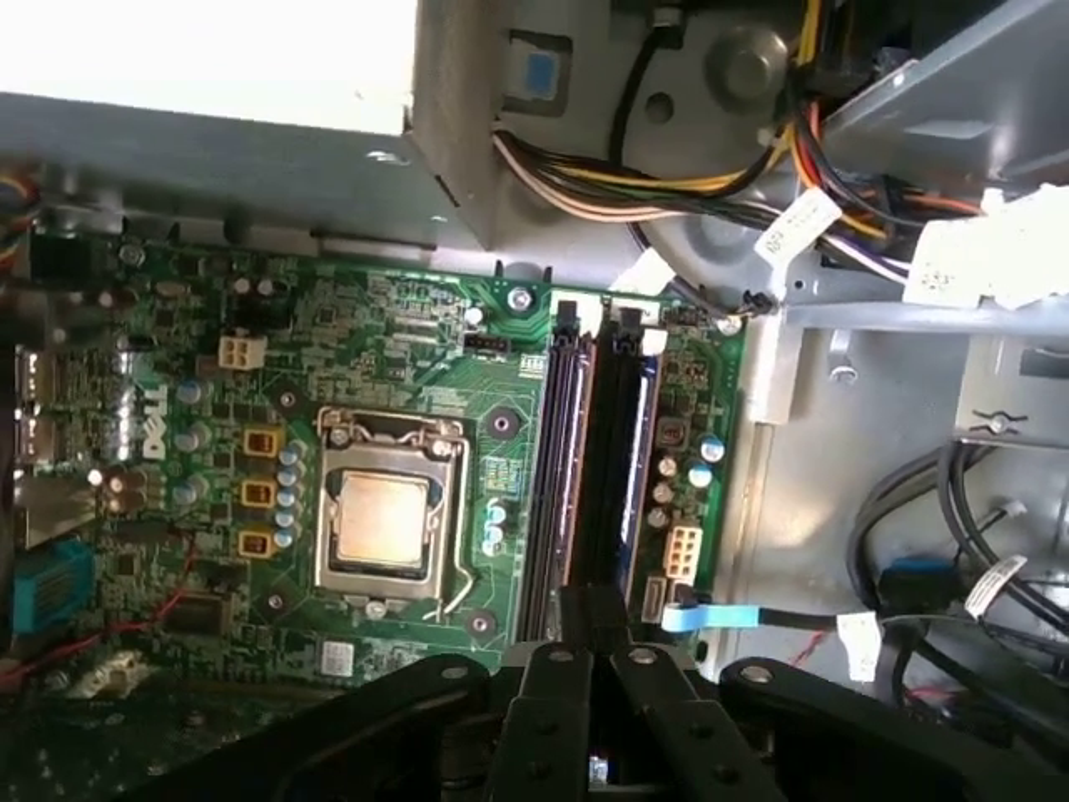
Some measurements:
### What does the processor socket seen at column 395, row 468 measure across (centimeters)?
About 4.9 cm

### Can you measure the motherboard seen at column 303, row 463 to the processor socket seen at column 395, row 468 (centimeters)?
About 3.3 cm

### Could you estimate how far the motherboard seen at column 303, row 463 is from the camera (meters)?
About 0.230 m

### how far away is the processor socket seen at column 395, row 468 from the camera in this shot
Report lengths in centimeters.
About 22.7 cm

